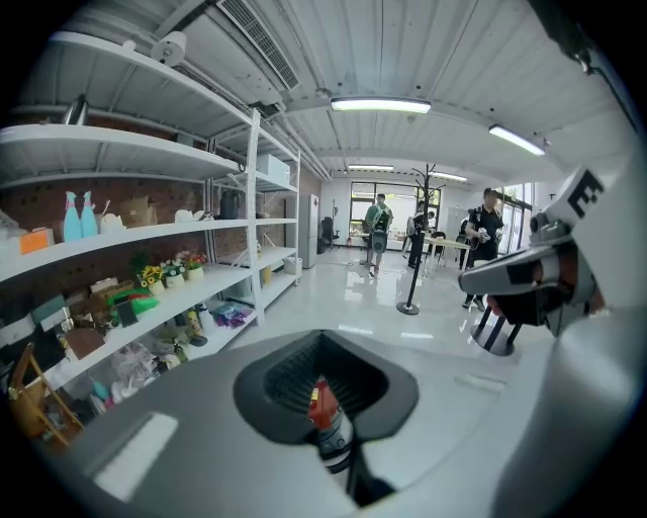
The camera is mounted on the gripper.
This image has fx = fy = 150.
Estimate the real-world distance between point (410, 211) and point (253, 323). (in feet) Digits only. Answer: 19.4
How far from point (286, 255) is point (359, 277) (feet)? Digits only. Answer: 4.8
Which lies at the greater depth: point (270, 249) or point (407, 187)? Answer: point (407, 187)
Which would the camera see as farther away: point (359, 277) or point (452, 216)? Answer: point (452, 216)
Looking at this photo, would you say point (410, 211) is nearer to the camera than point (286, 255)? Reply YES or NO. Answer: NO
Is distance camera to point (253, 323) smaller than 3 feet? Reply YES or NO. Answer: NO
Estimate the distance that separates point (452, 216) and point (407, 187). (in feet) Digits only. Answer: 6.3
